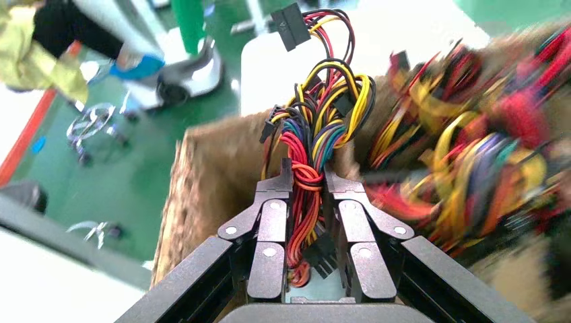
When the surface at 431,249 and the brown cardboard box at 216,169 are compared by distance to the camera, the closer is the surface at 431,249.
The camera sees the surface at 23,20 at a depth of 1.3 m.
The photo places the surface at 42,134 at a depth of 2.3 m.
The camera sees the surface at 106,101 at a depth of 2.3 m.
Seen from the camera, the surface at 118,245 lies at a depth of 1.5 m.
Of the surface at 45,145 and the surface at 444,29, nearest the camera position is the surface at 444,29.
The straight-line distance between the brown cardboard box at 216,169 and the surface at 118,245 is 1.5 m.
